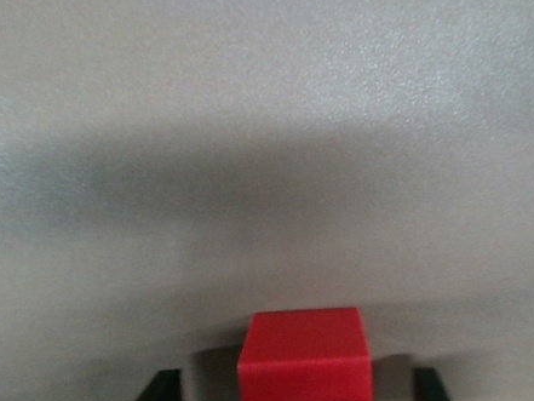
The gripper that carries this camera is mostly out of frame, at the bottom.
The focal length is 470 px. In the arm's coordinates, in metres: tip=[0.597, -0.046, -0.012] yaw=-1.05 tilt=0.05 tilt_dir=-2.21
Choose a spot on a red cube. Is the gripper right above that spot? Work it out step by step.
Red cube: at (305, 389)
Where the gripper would land: (297, 383)
Gap right in the image ≈ 0.003 m
Gap up in the image ≈ 0.020 m
Image right, in the arm's axes = (cos(yaw), sin(yaw)) = (cos(-1.05), sin(-1.05)) = (0.498, -0.867)
Image up, in the arm's axes = (-sin(yaw), cos(yaw)) = (0.867, 0.498)
Move = gap right × image right + gap up × image up = 0.003 × (0.498, -0.867) + 0.020 × (0.867, 0.498) = (0.019, 0.007) m
Target = tip + move = (0.597, -0.046) + (0.019, 0.007) = (0.616, -0.039) m
Distance to move = √(0.019² + 0.007²) = 0.02025 m
Lined up (within 0.02 m)? 0.02025 ≥ 0.02, so no
